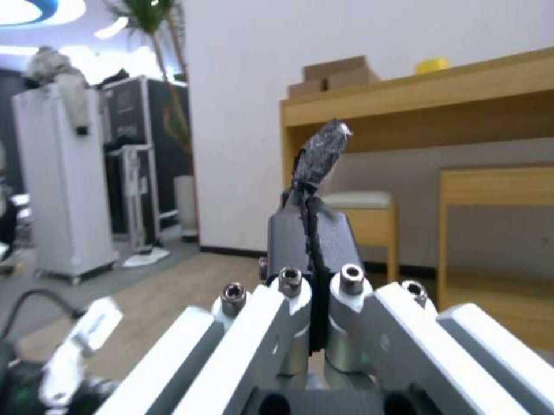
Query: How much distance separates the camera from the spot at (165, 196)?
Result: The depth is 282.4 centimetres.
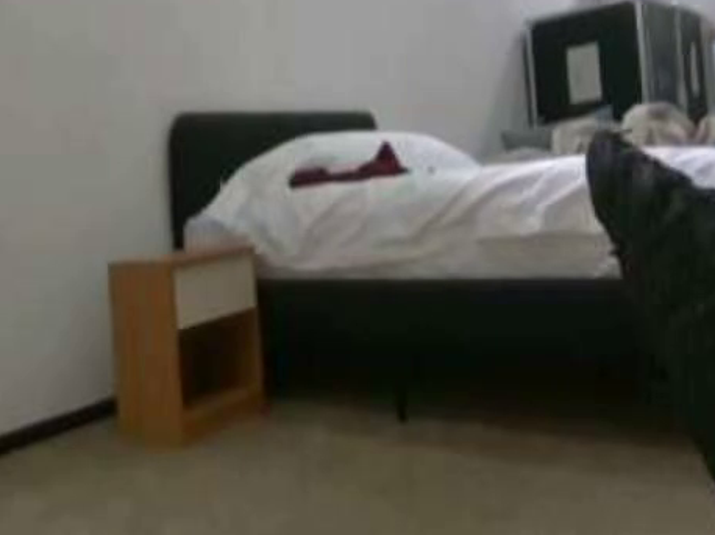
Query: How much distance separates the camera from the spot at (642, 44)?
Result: The depth is 489.0 centimetres.
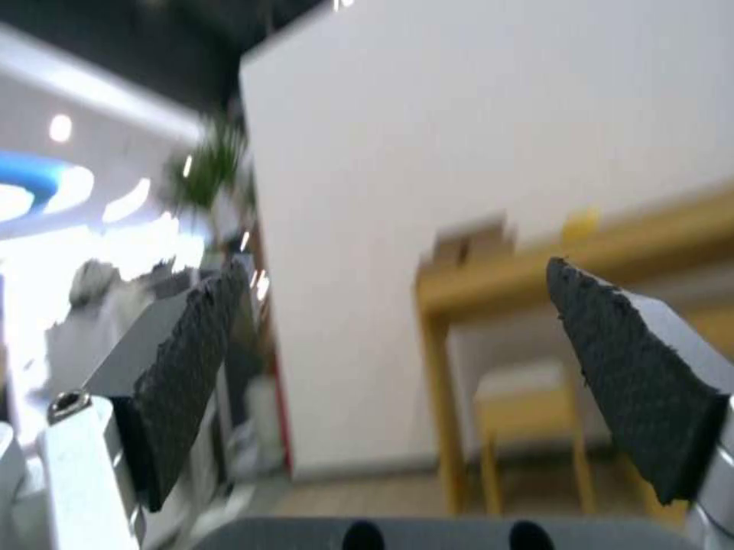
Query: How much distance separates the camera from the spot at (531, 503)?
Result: The depth is 150.9 centimetres.
